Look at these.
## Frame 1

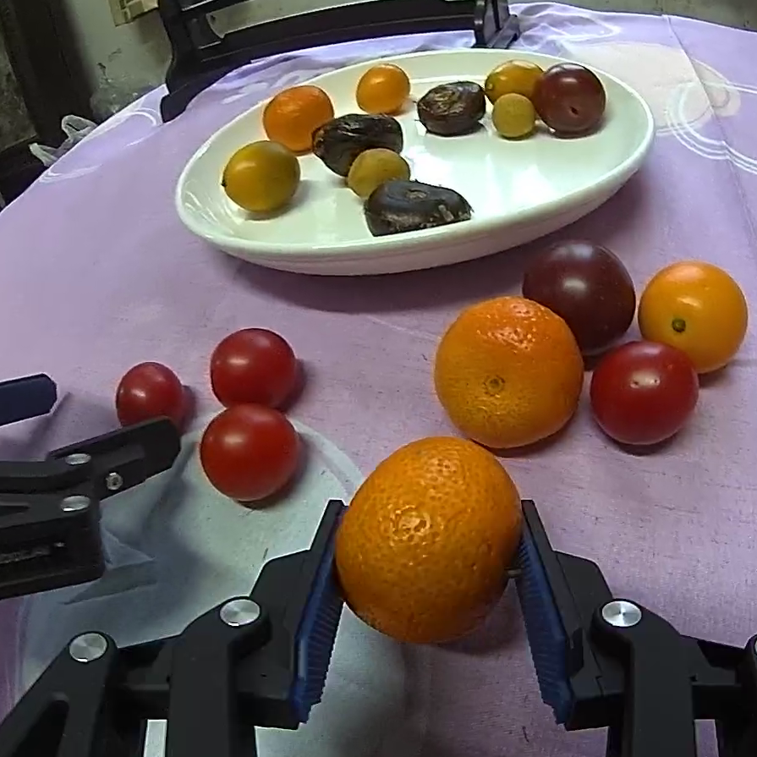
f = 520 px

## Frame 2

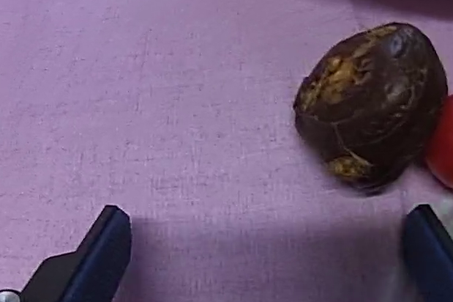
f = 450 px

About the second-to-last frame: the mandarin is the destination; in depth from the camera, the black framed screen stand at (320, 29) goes closer
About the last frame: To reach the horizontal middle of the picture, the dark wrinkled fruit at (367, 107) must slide left.
